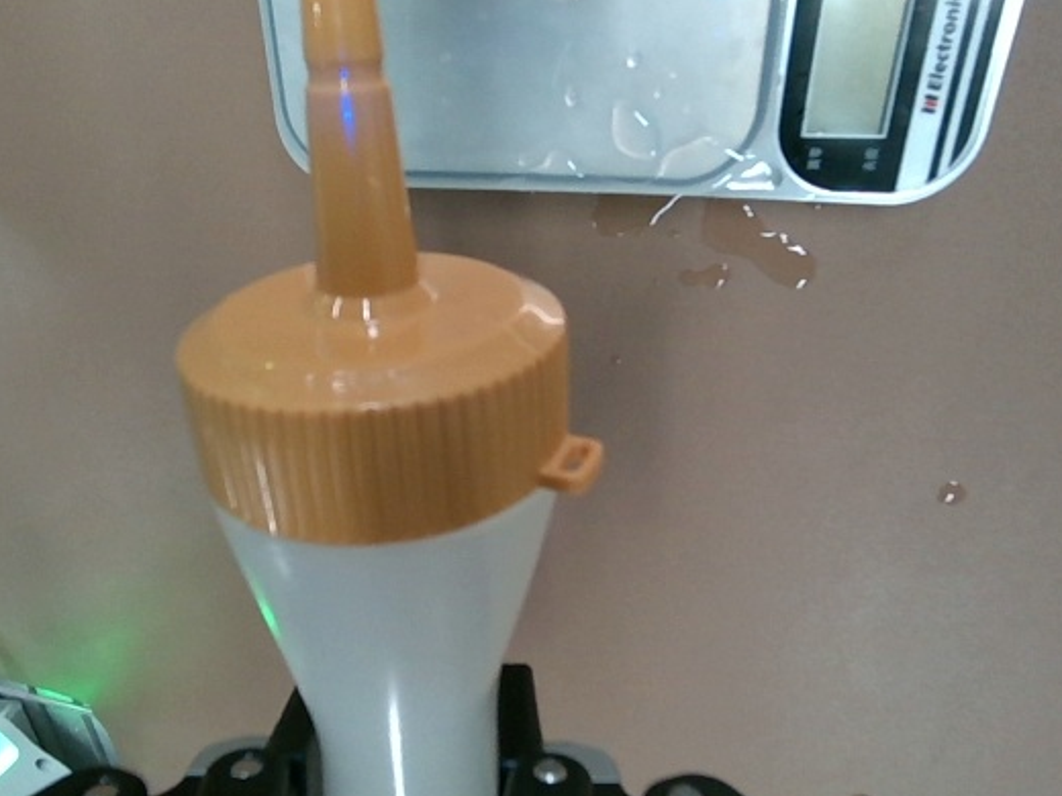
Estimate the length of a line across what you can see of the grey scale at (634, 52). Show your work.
Actual size ~ 20.2 cm
Opposite edges: (268, 67), (1005, 67)
Size in pixels = 1005 - 268 = 737 px
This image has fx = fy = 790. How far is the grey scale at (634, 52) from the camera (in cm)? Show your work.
Distance from the camera = focal length * actual size / size in pixels = 790 * 20.2 / 737 = 21.7 cm
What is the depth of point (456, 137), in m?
0.233
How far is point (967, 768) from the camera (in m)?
0.328
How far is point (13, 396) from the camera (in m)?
0.400
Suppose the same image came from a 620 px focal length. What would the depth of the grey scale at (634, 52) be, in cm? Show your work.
Distance from the camera = focal length * actual size / size in pixels = 620 * 20.2 / 737 = 17.0 cm
